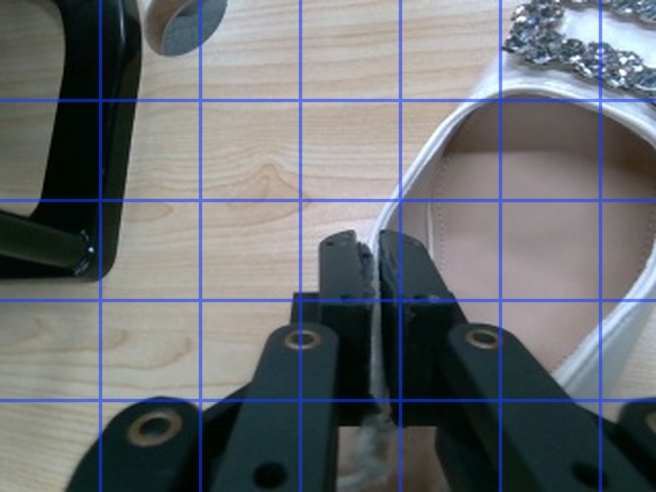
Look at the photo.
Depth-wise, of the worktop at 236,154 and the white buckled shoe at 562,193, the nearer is the white buckled shoe.
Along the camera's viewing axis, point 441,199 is 159 millimeters out.
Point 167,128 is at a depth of 215 millimeters.
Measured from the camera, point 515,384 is 60 millimeters away.
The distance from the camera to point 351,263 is 93 millimeters.
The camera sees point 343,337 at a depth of 79 millimeters.
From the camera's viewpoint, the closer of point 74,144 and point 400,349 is point 400,349.
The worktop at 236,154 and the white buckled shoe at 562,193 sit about 131 millimeters from each other.
